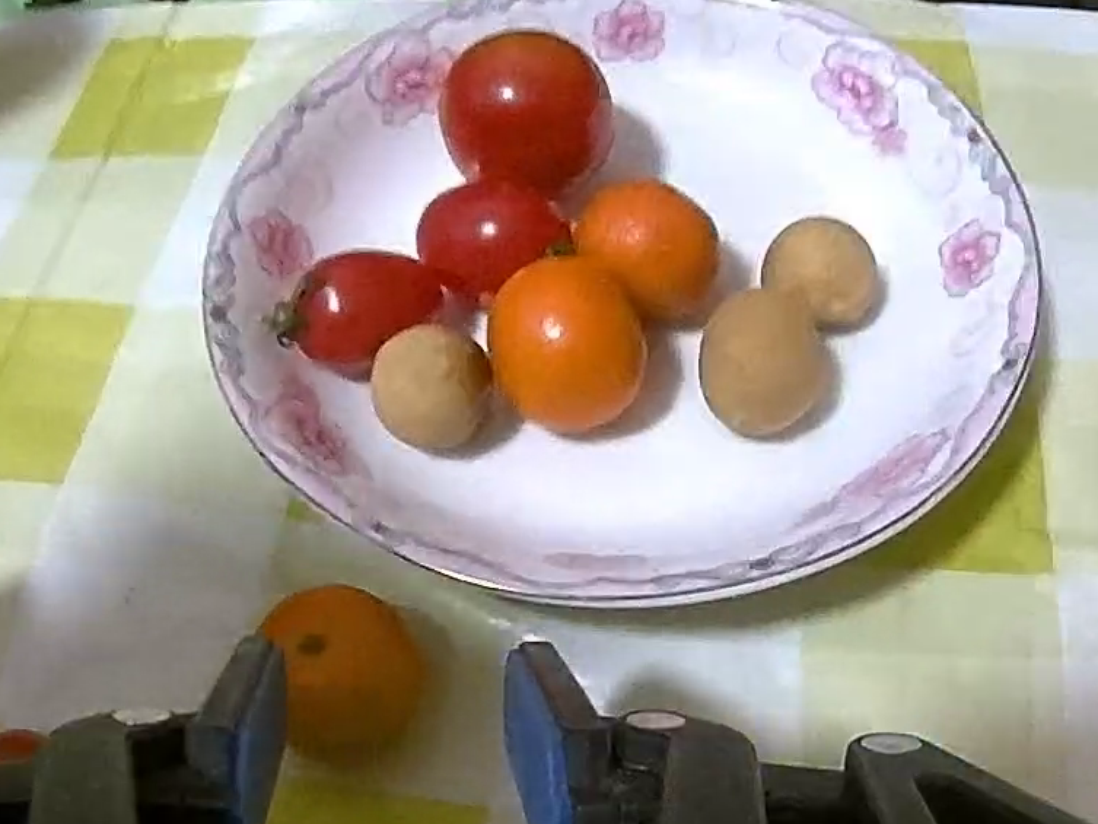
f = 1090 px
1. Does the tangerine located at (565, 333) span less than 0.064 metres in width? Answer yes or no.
Yes.
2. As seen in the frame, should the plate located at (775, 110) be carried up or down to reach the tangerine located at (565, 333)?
Down.
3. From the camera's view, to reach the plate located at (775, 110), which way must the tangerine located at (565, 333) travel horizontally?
Right.
